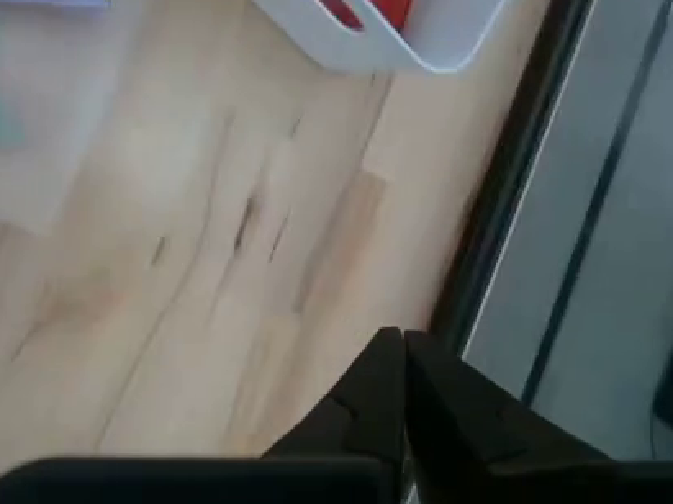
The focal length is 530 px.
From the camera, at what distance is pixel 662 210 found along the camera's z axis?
2.23 metres

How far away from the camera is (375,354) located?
0.09 m

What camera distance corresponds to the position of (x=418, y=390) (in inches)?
3.29

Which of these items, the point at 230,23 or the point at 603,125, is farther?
the point at 603,125

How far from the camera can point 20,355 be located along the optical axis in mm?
230

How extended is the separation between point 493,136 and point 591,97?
1.78 meters

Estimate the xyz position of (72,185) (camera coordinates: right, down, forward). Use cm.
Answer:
(-11.2, -2.8, 23.1)

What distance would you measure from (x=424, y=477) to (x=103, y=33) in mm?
223

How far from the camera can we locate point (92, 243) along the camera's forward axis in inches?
9.40

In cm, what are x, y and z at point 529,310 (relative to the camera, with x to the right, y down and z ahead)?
(68.0, 20.5, 185.8)

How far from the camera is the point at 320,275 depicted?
30.3cm

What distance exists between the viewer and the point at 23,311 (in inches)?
8.99

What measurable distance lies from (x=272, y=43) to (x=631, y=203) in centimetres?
218.8

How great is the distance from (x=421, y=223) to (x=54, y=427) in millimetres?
225

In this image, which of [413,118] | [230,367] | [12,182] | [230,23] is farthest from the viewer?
[413,118]

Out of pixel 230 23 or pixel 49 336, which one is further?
pixel 230 23

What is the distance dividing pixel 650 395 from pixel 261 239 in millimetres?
2718

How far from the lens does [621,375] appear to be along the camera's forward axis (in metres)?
2.26

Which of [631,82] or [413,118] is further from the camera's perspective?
[631,82]

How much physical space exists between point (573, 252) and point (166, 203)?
1.94m

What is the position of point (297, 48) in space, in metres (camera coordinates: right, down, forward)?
(-0.020, -0.103, 0.275)

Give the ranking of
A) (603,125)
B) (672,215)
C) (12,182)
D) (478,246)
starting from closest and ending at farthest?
(12,182), (478,246), (603,125), (672,215)

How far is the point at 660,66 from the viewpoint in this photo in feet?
6.80
